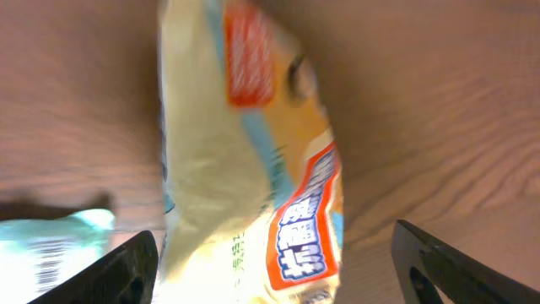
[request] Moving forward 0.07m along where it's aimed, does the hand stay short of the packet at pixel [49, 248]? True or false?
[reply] False.
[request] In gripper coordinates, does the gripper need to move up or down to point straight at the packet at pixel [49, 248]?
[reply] down
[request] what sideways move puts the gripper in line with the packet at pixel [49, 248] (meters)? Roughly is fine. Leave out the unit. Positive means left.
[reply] 0.12
